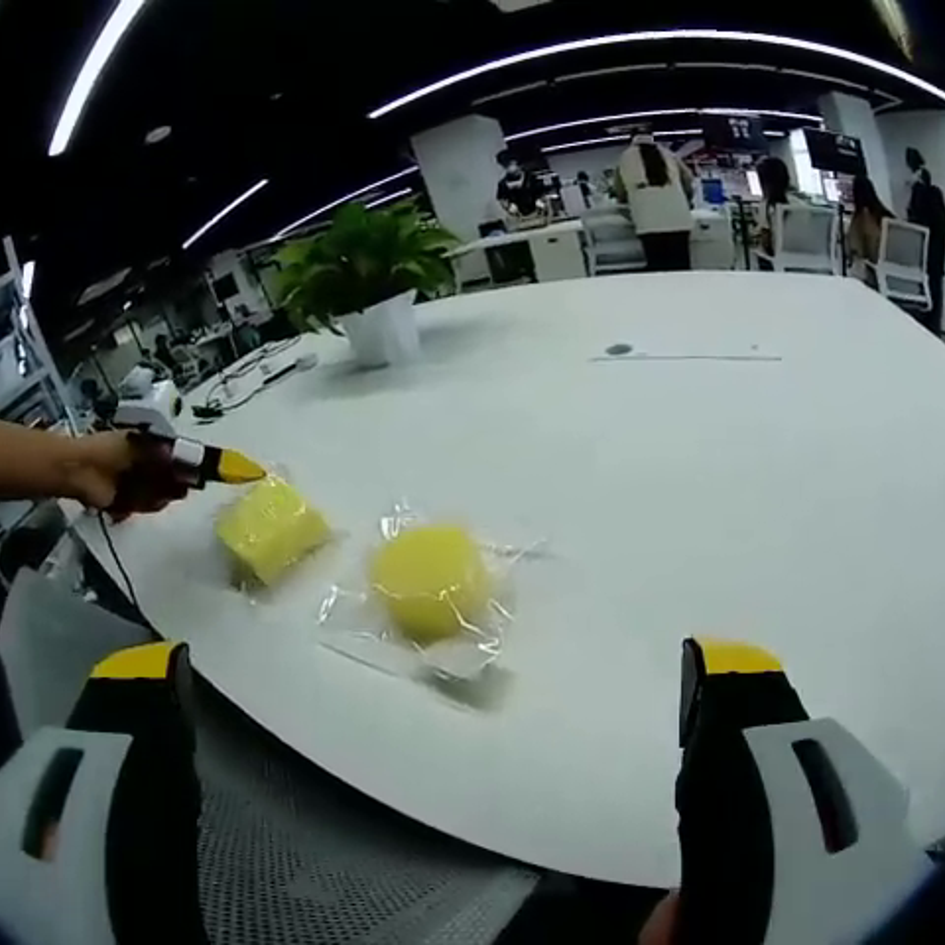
farther of the round yellow silicone block at (430, 579) and the potted green plant at (351, 280) - the potted green plant
width across the round yellow silicone block at (430, 579) - 2.8 inches
